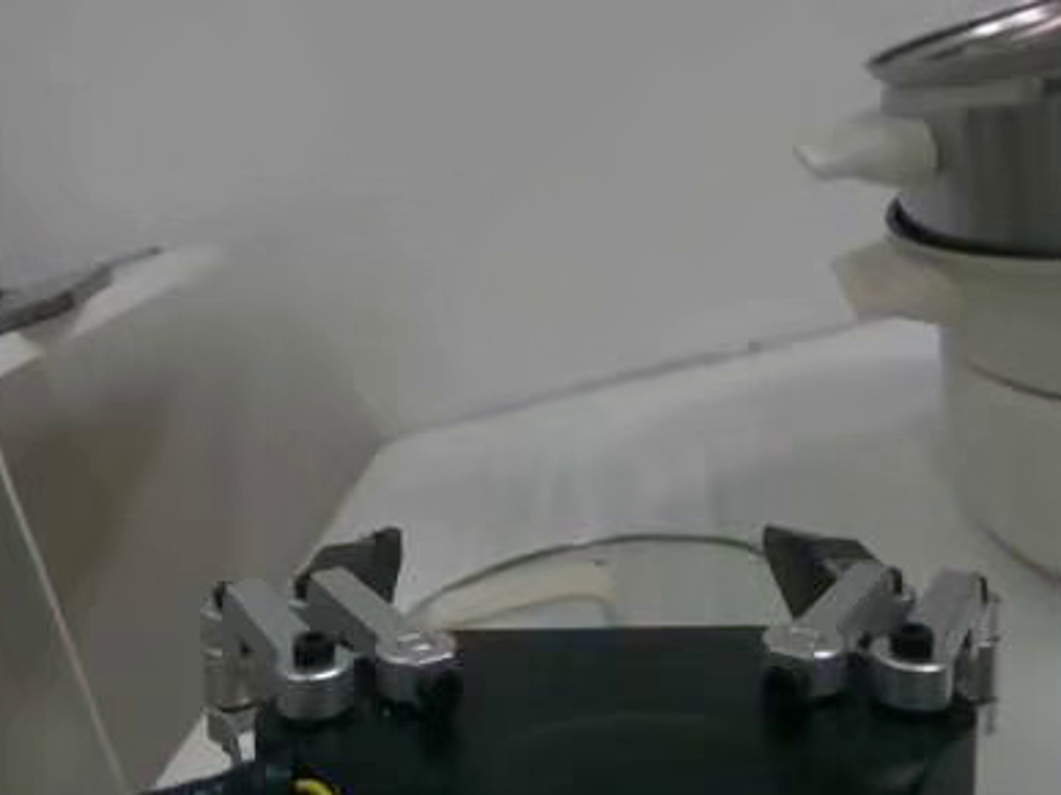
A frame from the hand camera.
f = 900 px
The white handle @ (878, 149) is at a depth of 35 cm.
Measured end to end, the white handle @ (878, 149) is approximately 5 cm.
